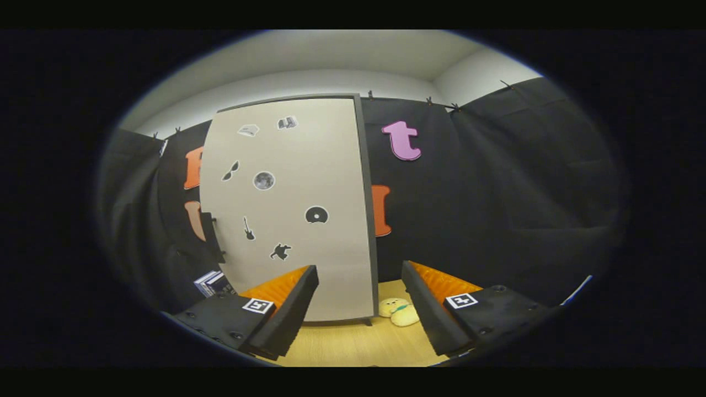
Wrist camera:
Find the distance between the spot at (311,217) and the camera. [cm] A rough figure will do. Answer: 37 cm
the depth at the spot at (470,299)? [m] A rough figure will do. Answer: 0.07 m
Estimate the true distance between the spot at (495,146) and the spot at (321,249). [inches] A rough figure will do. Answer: 42 in
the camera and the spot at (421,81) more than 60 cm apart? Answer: Yes
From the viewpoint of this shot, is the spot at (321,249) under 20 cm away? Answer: No
